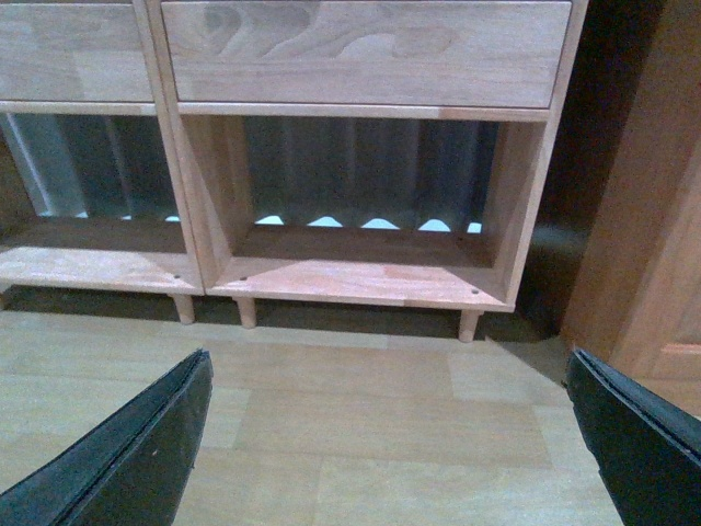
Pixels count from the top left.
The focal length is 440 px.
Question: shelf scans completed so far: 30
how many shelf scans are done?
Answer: 30 shelf scans are done.

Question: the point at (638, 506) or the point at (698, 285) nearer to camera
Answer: The point at (638, 506), it seems.

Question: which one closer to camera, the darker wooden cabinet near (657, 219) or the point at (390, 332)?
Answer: The darker wooden cabinet near (657, 219) is closer.

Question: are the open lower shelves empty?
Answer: yes, nothing on them

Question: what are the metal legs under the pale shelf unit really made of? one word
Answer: Wood

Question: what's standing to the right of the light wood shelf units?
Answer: a reddish-brown wooden cabinet

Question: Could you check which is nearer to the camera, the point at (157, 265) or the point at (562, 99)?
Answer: That would be the point at (562, 99).

